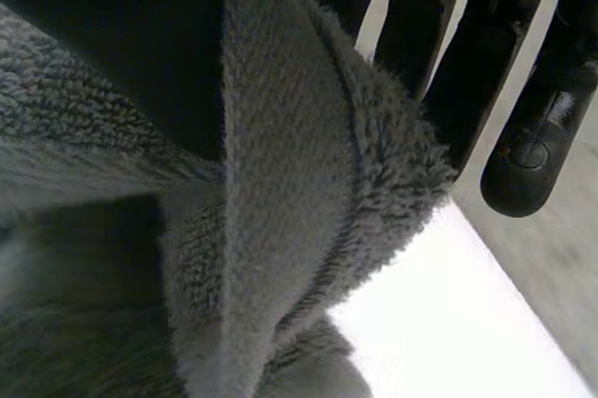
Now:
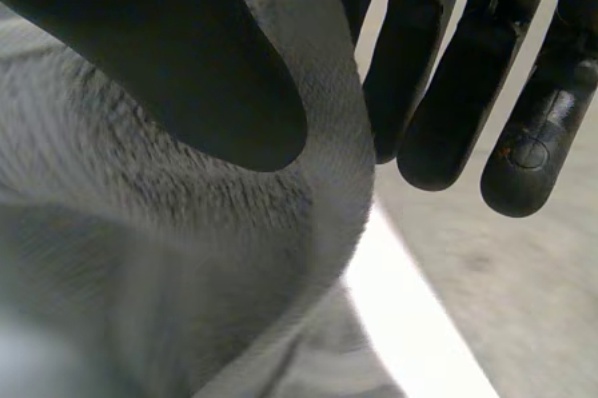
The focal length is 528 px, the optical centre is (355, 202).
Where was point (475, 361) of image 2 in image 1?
[570, 363]
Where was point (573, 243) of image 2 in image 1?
out of view
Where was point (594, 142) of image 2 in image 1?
out of view
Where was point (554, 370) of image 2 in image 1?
out of view
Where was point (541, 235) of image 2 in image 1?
out of view
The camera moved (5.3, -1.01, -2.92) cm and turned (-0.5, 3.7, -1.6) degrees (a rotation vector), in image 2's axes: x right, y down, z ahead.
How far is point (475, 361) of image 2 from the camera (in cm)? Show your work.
Same point in image 1: (570, 363)
Lens distortion: small
Corrected for the turn = (570, 363) rotated by (0.5, -3.7, 1.6) degrees = (526, 360)
Disparity in x = 526 - 475 = 51 px
Pixels from centre = 526 - 355 = 171 px
Depth = (focal length · move right - pixels from centre · move ahead) / disparity = (528 · 5.3 - 171 · (-2.92)) / 51 = (2798.4 - (-499.32)) / 51 = 3297.72 / 51 = 64.7 cm
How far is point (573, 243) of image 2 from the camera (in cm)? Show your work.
Same point in image 1: out of view, so can't triangulate
Depth by eye ≈ 61.1 cm
